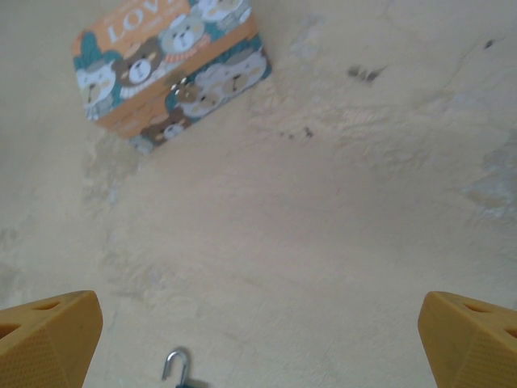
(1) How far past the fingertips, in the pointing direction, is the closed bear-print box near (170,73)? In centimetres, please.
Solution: 21.8 centimetres.
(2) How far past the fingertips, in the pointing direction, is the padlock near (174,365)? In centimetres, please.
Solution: 9.6 centimetres.
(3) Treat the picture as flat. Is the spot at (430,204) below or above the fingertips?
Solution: Above.
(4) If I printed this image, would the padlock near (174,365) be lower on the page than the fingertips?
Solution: Yes.
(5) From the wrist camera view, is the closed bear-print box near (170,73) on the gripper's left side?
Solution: Yes.
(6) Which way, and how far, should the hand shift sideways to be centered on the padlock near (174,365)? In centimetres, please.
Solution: 6.8 centimetres to the left.
